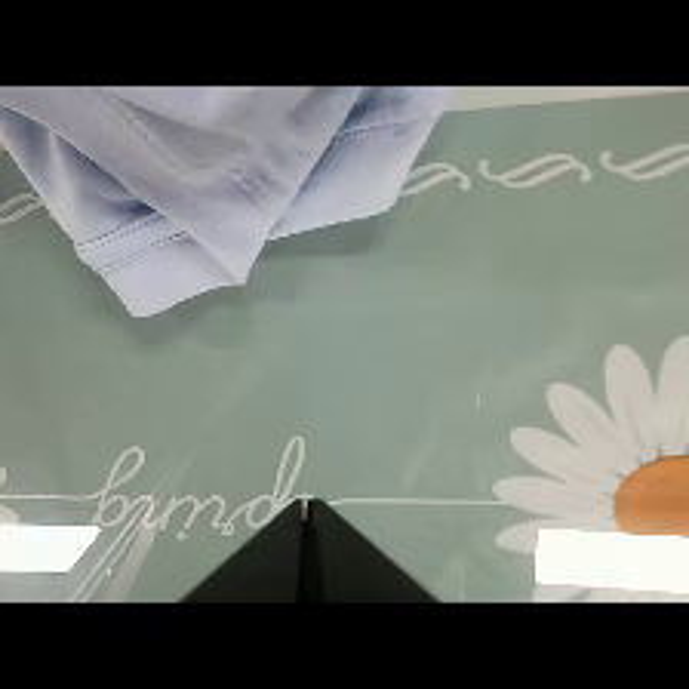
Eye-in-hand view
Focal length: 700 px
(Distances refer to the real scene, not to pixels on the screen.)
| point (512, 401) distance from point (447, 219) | 6.9cm |
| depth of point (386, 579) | 14.0cm |
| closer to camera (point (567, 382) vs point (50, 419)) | Point (567, 382) |
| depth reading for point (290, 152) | 23.3cm |
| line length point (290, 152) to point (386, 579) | 15.0cm |
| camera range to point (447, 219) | 23.3cm |
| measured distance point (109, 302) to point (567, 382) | 16.9cm |
